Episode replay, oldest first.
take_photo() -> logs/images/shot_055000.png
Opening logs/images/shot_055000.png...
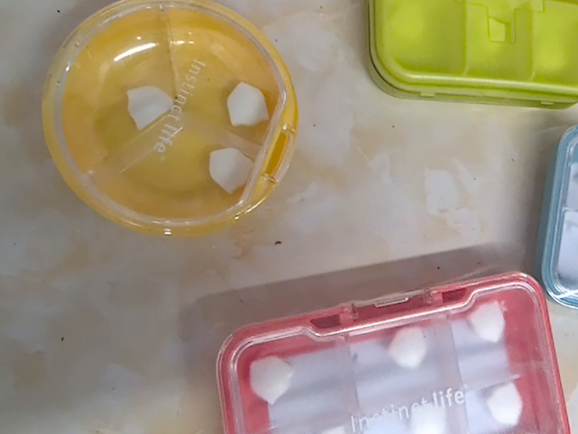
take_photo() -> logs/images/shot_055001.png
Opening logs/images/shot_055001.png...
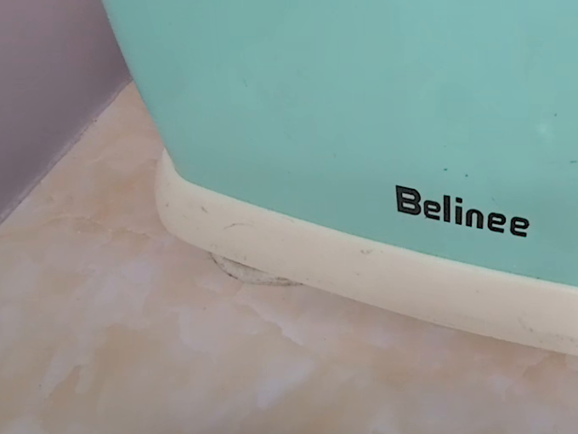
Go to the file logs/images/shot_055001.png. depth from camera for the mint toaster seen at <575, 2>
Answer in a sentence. The picture puts the mint toaster seen at <575, 2> at a depth of 10.6 cm.
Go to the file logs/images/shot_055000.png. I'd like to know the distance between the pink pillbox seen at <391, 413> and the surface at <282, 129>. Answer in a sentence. From the pink pillbox seen at <391, 413> to the surface at <282, 129> it is 9.6 cm.
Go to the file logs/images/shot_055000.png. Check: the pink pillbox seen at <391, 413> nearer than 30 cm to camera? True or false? true
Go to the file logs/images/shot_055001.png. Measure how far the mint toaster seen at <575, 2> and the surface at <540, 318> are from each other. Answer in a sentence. In the real scene, the mint toaster seen at <575, 2> and the surface at <540, 318> are separated by 10.7 cm, point to point.
